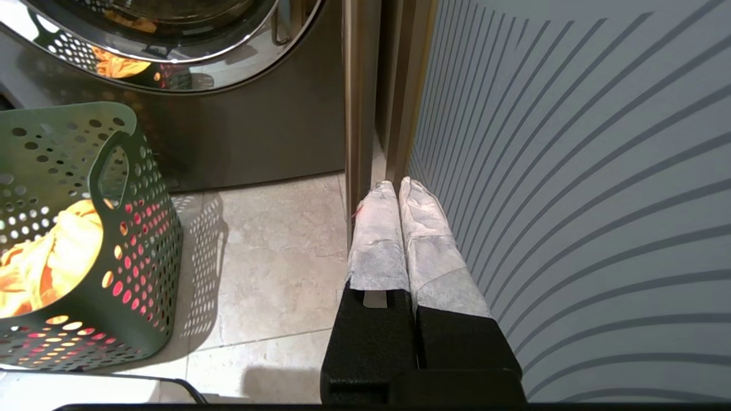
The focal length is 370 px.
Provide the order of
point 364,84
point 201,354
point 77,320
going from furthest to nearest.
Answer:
point 201,354, point 77,320, point 364,84

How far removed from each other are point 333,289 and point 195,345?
281mm

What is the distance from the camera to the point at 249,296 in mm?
751

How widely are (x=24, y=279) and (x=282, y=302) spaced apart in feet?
1.365

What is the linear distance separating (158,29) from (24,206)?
41.7 cm

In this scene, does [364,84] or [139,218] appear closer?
[364,84]

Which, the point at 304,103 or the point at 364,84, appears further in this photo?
the point at 304,103

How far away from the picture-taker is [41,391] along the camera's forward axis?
0.628 meters

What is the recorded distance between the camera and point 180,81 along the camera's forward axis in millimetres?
655

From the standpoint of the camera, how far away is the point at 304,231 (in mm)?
850

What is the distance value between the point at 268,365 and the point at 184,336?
0.567 feet

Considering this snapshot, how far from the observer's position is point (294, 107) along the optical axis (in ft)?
2.465

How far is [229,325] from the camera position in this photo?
713 millimetres

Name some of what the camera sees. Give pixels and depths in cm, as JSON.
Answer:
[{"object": "basket", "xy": [131, 274], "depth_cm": 54.7}]

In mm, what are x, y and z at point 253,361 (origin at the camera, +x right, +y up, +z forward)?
(-209, -290, 676)

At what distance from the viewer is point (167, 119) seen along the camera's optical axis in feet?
2.353

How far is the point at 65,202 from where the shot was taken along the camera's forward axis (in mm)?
741

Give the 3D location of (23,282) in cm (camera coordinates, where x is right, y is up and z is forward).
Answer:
(-54.3, -12.4, 57.5)
